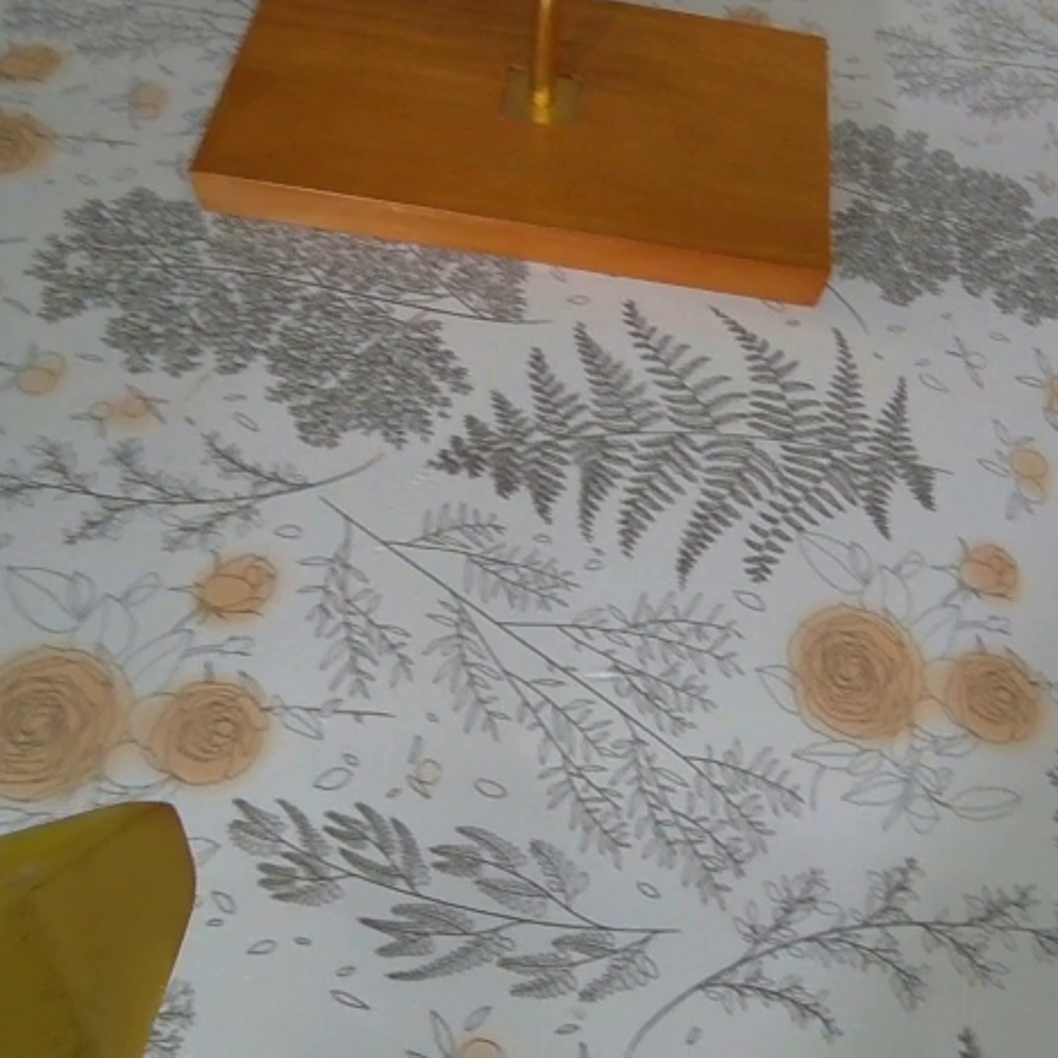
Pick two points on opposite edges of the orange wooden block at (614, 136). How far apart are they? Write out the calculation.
Real size: about 21.0 cm
Opposite edges: (229, 75), (828, 170)
Apparent size = sqrt((828 - 229)^2 + (170 - 75)^2) = 606 px
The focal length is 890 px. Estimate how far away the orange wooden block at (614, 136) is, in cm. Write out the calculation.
Depth = focal length * real size / apparent size = 890 * 21.0 / 606 = 30.8 cm
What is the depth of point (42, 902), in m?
0.073
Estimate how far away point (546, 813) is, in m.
0.227
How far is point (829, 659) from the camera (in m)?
0.254
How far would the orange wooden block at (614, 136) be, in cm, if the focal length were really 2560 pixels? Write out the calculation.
Depth = focal length * real size / apparent size = 2560 * 21.0 / 606 = 88.7 cm
